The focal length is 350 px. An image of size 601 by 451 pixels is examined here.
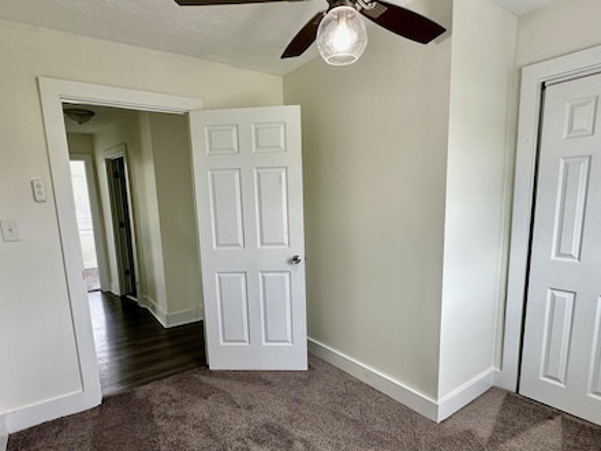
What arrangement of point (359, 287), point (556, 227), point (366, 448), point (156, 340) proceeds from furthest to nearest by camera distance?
point (156, 340) → point (359, 287) → point (556, 227) → point (366, 448)

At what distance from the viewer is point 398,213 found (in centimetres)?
216

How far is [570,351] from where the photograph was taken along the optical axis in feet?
6.60

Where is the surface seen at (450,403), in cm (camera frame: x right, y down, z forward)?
(88, 106, 200)

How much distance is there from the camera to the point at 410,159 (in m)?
2.06

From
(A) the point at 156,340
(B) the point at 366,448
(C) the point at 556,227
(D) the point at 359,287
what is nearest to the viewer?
(B) the point at 366,448

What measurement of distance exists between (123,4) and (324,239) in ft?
6.10

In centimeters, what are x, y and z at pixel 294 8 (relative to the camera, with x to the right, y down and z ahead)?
(-4, -114, 202)

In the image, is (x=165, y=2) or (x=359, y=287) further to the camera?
(x=359, y=287)

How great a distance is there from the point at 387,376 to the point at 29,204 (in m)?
2.43

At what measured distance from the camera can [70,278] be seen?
2140 mm

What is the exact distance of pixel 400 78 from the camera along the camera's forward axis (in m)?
2.09

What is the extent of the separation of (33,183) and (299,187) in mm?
1622

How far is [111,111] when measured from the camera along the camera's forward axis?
3.99m

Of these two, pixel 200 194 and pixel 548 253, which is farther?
pixel 200 194

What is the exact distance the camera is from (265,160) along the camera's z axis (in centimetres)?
256

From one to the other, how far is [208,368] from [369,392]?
1.27m

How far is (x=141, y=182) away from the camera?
4.06 m

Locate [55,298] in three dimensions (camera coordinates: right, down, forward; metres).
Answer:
(-1.50, 0.46, 2.10)

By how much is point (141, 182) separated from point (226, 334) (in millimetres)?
2298

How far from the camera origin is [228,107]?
2.82 m

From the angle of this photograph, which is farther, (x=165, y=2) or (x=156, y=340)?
(x=156, y=340)

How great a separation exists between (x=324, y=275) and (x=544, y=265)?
1448 millimetres
